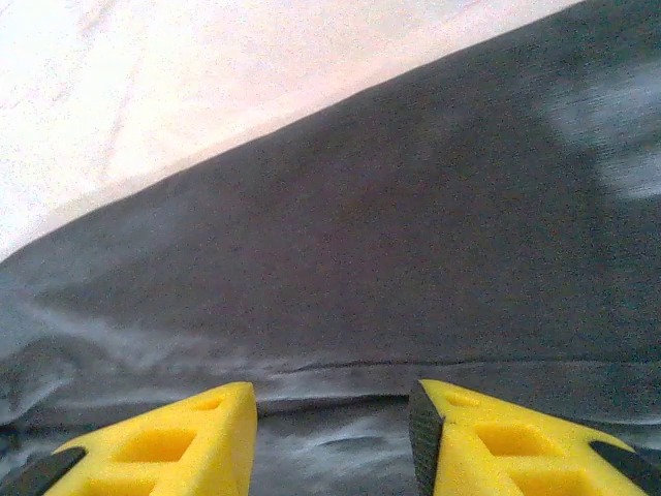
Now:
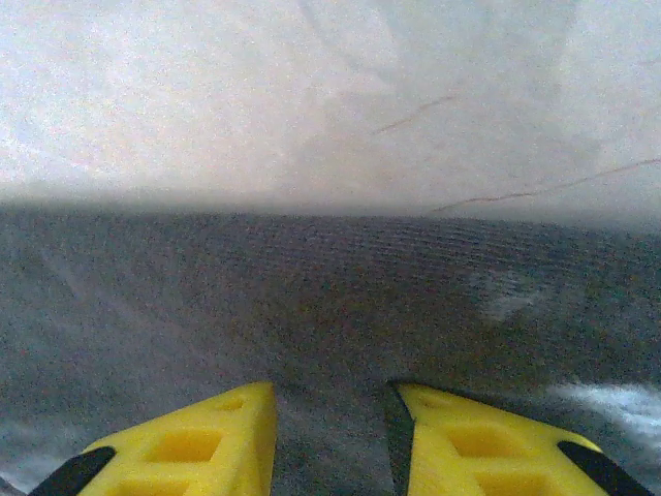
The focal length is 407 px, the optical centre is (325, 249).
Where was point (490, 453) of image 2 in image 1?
on the gripper
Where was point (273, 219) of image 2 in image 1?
[380, 85]
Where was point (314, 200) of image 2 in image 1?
[405, 70]
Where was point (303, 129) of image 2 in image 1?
[403, 29]
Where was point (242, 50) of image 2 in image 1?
out of view
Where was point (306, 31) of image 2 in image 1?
out of view
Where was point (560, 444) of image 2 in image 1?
on the gripper
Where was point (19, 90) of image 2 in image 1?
[257, 27]
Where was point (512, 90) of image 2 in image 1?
out of view
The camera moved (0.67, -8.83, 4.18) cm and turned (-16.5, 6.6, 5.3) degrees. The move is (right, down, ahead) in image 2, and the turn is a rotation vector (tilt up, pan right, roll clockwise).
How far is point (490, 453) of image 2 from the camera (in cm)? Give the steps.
In image 1: it moves with the camera, so can't triangulate
Estimated depth ≈ 7.1 cm
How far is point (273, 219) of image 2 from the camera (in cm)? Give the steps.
In image 1: (380, 85)
Lens distortion: small
With the camera's turn undone = (380, 85) rotated by (16.5, -6.6, -5.3) degrees = (314, -75)
Disparity in y = -75 - 219 = -294 px
Pixels from centre = -75 - 249 = -324 px
Depth = (focal length * move down - pixels from centre * move ahead) / disparity = (407 * (-8.83) - (-324) * 4.18) / (-294) = (-3593.81 - (-1354.32)) / (-294) = -2239.49 / (-294) = 7.6 cm
